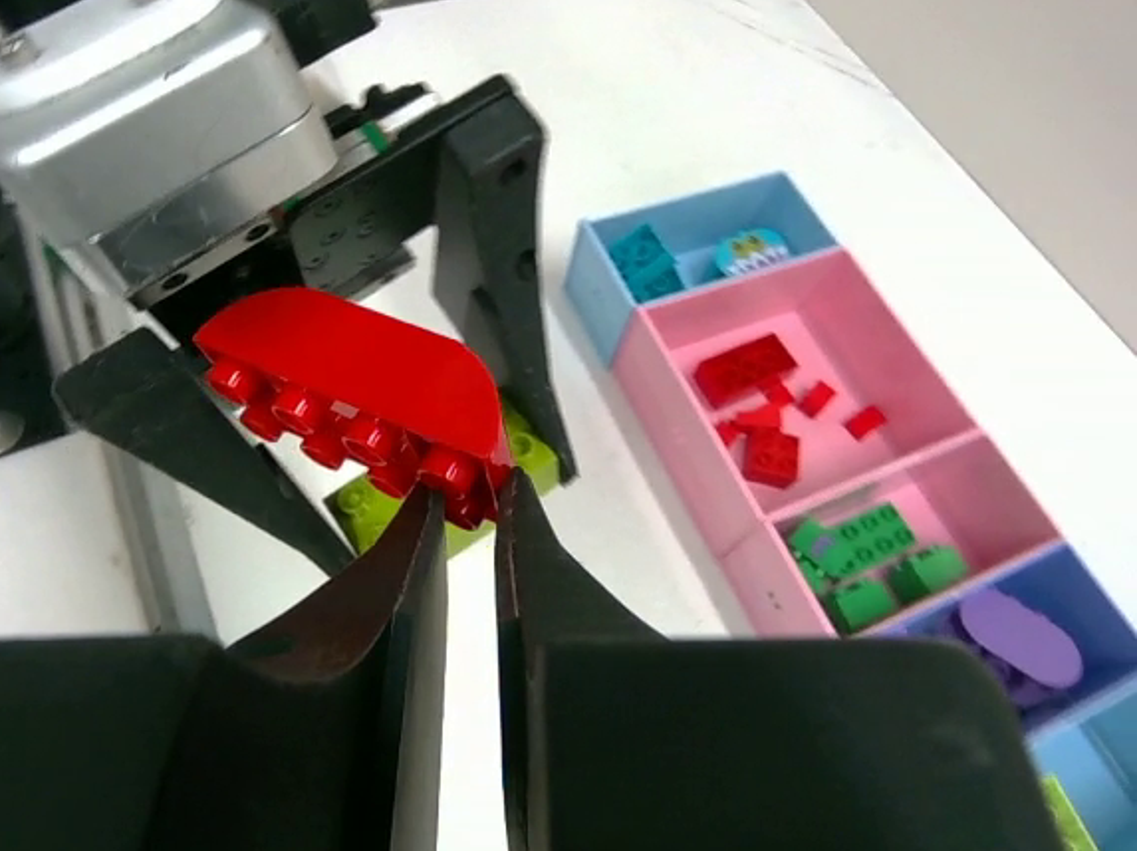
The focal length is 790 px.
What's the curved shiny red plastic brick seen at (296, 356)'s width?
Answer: Close to 3 cm.
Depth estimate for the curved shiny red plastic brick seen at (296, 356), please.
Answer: The curved shiny red plastic brick seen at (296, 356) sits about 14 cm away.
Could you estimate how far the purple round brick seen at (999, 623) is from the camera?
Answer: 43 cm or so.
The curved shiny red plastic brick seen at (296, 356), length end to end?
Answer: It comes to about 6 cm.
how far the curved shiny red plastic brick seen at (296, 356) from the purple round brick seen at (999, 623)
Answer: Roughly 44 cm in a straight line.
